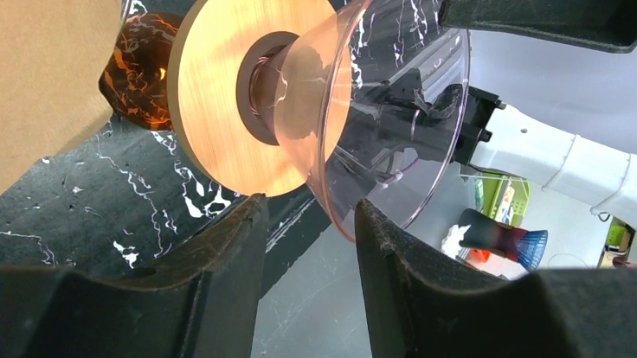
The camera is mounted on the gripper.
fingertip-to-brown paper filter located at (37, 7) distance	4.1 inches
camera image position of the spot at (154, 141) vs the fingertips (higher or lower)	higher
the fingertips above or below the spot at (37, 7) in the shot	below
